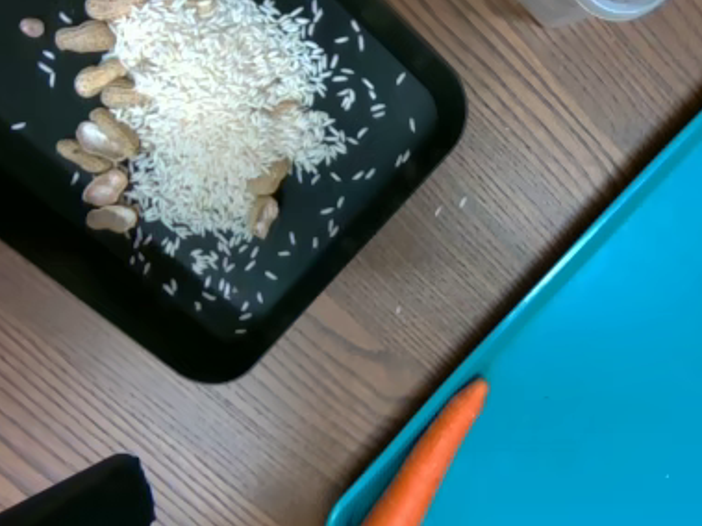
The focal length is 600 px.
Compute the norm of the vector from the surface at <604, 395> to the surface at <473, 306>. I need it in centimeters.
I'd say 9.4 cm.
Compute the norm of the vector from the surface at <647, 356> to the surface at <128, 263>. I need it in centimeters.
I'd say 28.2 cm.
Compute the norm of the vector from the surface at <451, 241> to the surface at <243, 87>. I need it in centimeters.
I'd say 12.6 cm.
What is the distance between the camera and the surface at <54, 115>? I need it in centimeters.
Estimated at 30.8 cm.
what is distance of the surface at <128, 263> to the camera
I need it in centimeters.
Its depth is about 32.2 cm.
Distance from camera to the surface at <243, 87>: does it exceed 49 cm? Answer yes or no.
no
